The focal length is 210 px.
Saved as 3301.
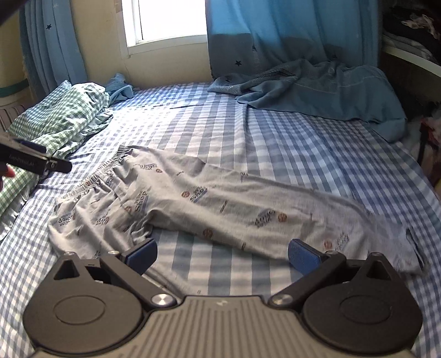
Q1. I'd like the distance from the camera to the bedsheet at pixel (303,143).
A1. 53.5 centimetres

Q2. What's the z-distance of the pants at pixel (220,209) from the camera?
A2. 38.0 centimetres

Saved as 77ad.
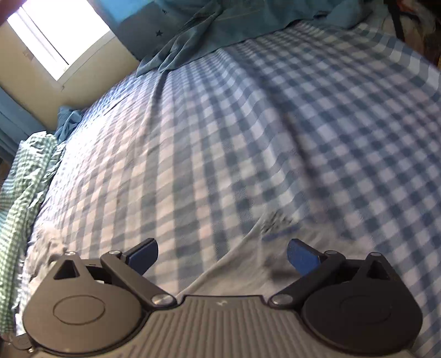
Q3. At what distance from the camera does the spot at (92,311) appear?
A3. 4.3 centimetres

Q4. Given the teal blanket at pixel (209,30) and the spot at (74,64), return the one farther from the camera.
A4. The spot at (74,64)

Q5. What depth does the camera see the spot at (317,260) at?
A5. 8.9 centimetres

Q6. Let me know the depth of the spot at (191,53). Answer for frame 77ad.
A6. 54.2 centimetres

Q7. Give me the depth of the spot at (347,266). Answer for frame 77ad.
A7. 7.6 centimetres

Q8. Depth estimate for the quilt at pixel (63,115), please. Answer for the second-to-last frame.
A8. 53.2 centimetres

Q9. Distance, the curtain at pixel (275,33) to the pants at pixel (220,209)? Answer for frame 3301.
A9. 97.4 centimetres

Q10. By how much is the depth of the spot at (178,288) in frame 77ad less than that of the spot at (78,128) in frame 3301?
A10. 38.3 centimetres

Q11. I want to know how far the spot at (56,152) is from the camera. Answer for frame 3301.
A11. 49.9 centimetres

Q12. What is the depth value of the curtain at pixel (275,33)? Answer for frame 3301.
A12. 78.4 centimetres

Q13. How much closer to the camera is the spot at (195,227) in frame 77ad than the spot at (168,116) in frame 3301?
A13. 48.3 centimetres

